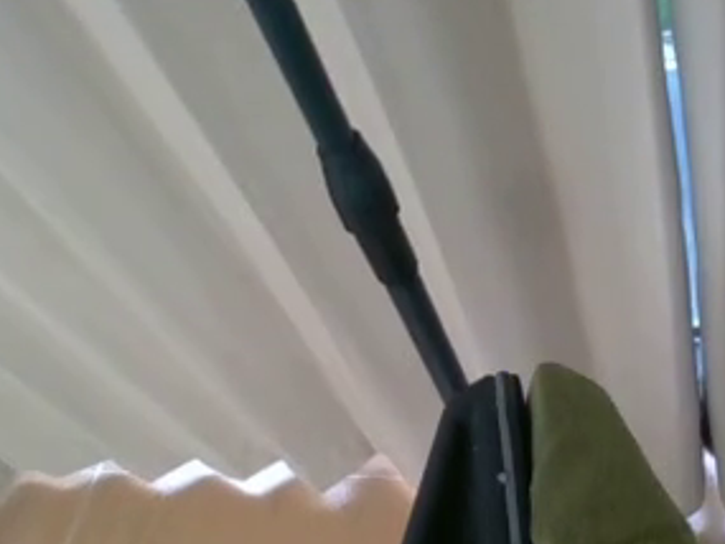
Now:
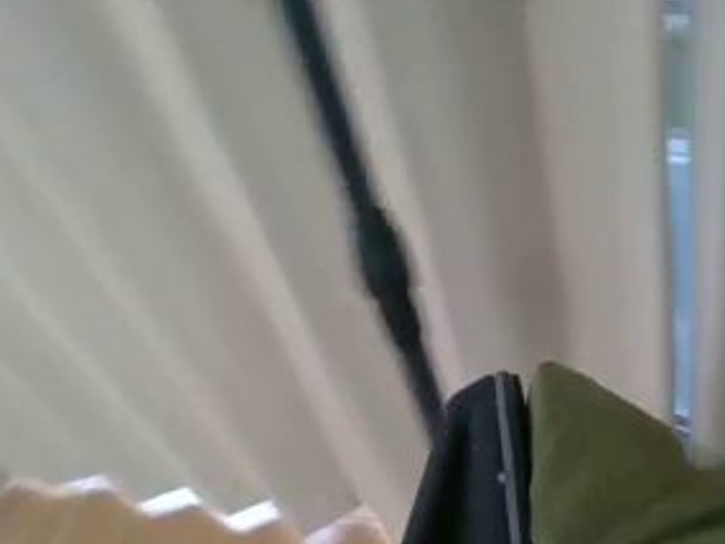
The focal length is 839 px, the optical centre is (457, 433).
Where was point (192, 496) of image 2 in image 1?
[204, 467]
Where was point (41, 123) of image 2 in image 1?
out of view
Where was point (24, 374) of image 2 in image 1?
[13, 365]
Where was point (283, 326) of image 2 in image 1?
[269, 282]
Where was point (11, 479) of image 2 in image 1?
[19, 475]
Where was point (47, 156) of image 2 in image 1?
out of view
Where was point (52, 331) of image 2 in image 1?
[33, 317]
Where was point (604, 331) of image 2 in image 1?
[605, 244]
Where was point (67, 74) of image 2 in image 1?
[0, 36]
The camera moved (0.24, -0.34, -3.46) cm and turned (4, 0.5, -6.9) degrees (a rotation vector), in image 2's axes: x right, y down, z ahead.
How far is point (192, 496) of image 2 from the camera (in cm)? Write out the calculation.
Match in image 1: (204, 467)
Lens distortion: small
Corrected for the turn = (204, 467) rotated by (-4, -0.5, 6.9) degrees = (189, 495)
Disparity in x = 189 - 192 = -3 px, too small to triangulate
Depth by eye ≈ 144.5 cm
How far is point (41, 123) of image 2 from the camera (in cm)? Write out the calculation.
Match in image 1: out of view, so can't triangulate
Depth by eye ≈ 78.4 cm
